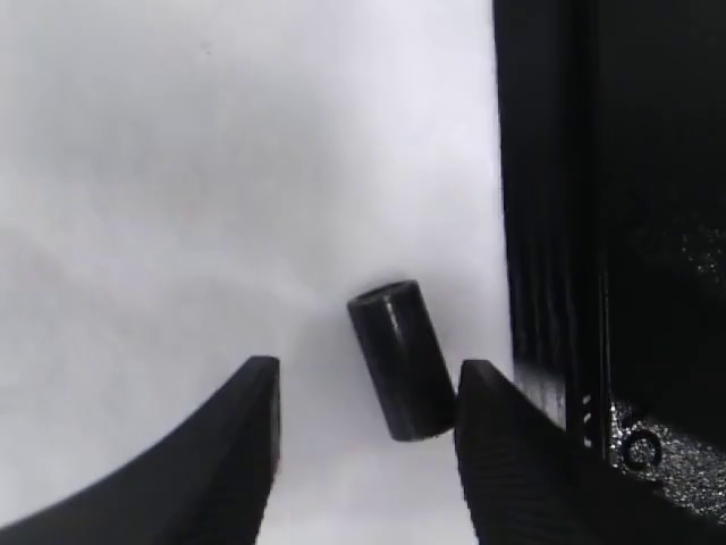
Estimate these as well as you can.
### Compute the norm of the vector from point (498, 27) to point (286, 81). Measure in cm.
5.5

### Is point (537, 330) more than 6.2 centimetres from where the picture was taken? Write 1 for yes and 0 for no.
1

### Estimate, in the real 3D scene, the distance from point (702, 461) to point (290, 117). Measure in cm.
13.6

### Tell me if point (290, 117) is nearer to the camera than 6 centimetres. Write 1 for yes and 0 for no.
0

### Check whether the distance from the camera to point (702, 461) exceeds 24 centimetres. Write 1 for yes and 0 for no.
0

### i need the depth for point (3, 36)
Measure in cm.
12.4

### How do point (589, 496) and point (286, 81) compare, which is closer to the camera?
point (589, 496)

